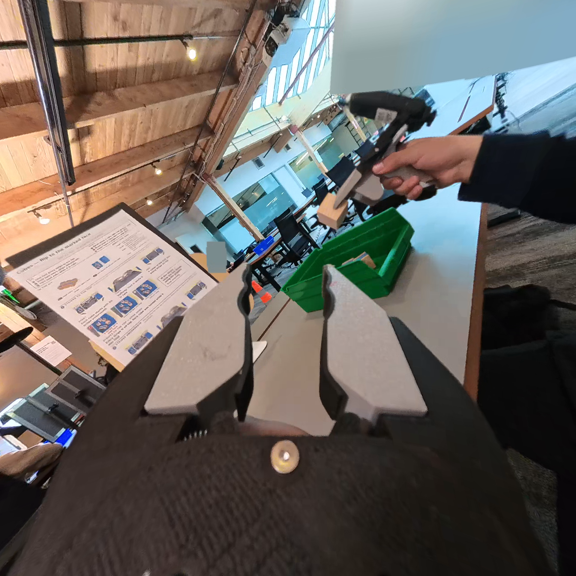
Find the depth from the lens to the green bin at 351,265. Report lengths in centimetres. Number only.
47.1

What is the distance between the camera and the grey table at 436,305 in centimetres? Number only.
37.3

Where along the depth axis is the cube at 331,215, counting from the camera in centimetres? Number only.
40.5

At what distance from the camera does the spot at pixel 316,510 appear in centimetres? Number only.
4.3

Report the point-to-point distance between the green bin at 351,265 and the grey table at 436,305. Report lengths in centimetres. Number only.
16.1

